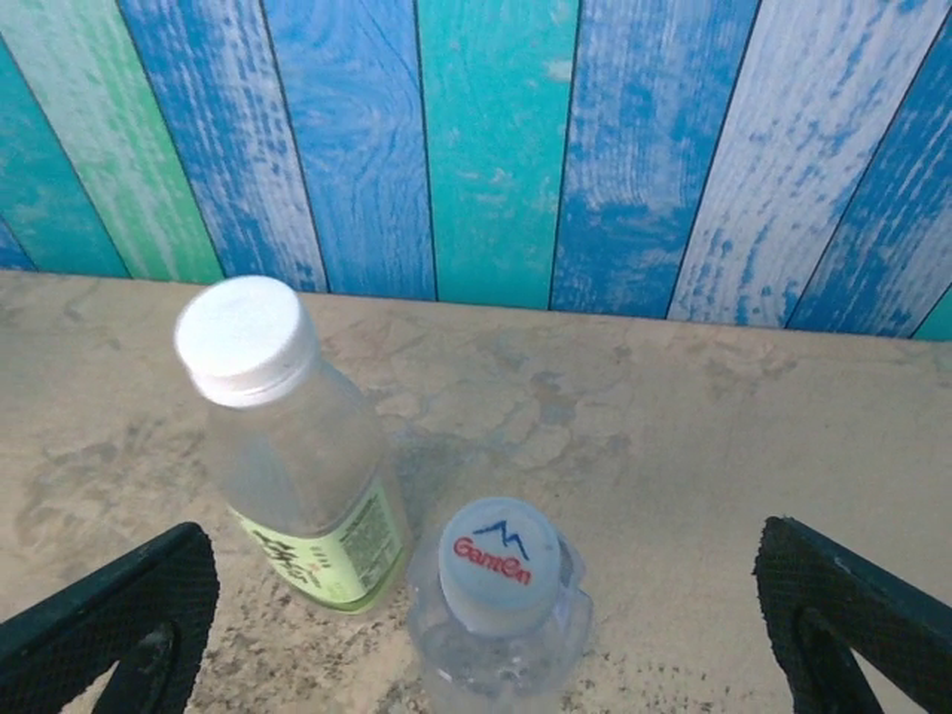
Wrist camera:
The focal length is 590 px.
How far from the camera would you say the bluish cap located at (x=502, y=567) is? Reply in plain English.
The range from the camera to the bluish cap located at (x=502, y=567) is 14.5 cm.
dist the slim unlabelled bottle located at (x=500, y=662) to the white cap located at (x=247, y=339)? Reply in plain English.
Measured in 3D, the distance from the slim unlabelled bottle located at (x=500, y=662) to the white cap located at (x=247, y=339) is 11.7 cm.
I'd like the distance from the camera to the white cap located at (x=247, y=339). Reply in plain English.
Seen from the camera, the white cap located at (x=247, y=339) lies at a depth of 17.5 cm.
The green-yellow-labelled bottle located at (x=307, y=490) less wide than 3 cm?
No.
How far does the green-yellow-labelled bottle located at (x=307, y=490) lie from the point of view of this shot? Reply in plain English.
The green-yellow-labelled bottle located at (x=307, y=490) is at a depth of 21.0 cm.
